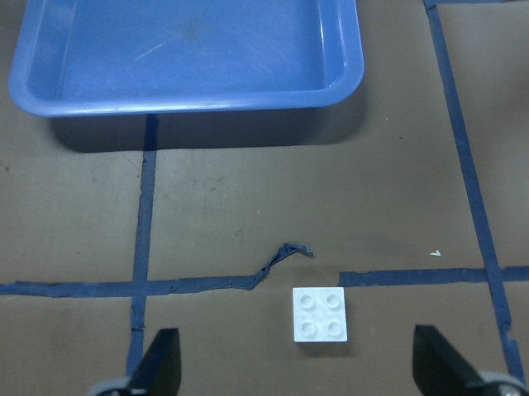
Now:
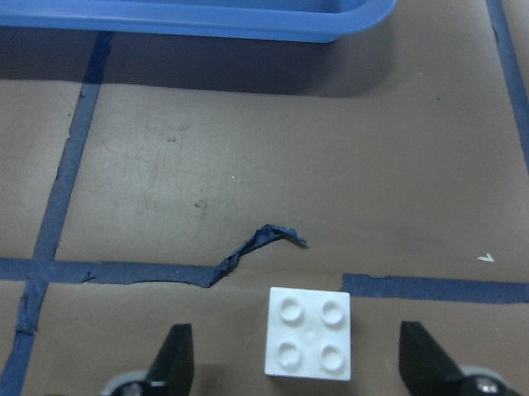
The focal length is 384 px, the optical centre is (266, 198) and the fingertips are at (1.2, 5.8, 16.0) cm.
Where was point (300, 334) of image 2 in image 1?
[314, 315]
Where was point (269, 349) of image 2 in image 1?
[295, 326]
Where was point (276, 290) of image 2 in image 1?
[296, 290]
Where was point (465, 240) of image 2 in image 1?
[421, 242]
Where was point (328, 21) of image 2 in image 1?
[314, 97]
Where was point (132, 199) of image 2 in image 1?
[192, 234]
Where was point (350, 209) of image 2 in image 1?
[341, 227]
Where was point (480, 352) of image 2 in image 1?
[433, 316]
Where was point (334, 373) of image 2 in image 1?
[337, 337]
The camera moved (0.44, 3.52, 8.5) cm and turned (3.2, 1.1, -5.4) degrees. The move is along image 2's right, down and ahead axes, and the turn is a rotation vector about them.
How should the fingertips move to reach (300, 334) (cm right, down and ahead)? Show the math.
Same point in image 1: (314, 315)
Lens distortion: small
Corrected for the turn = (314, 315) rotated by (-3.2, -1.1, 5.4) degrees = (295, 342)
Disparity in y = 342 - 334 = 8 px, too small to triangulate
Depth by eye ≈ 14.7 cm
Right of the camera = (x - centre x) * depth / focal length = (300 - 266) * 14.7 / 384 = 1.3 cm
Down from the camera = (y - centre y) * depth / focal length = (334 - 198) * 14.7 / 384 = 5.2 cm
Offset = (right, down, depth) - fingertips = (1.3, 5.2, 14.7) - (1.2, 5.8, 16.0) = (0.1, -0.6, -1.3) cm
Between the fingers? yes
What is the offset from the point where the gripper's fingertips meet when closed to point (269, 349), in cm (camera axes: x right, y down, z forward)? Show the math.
Same point in image 1: (295, 326)
Lens distortion: small
Corrected for the turn = (295, 326) rotated by (-3.2, -1.1, 5.4) degrees = (275, 352)
Disparity in x = 275 - 269 = 6 px, too small to triangulate
Depth by eye ≈ 14.6 cm
Right of the camera = (x - centre x) * depth / focal length = (269 - 266) * 14.6 / 384 = 0.1 cm
Down from the camera = (y - centre y) * depth / focal length = (349 - 198) * 14.6 / 384 = 5.7 cm
Offset = (right, down, depth) - fingertips = (0.1, 5.7, 14.6) - (1.2, 5.8, 16.0) = (-1.1, -0.1, -1.4) cm
Between the fingers? yes
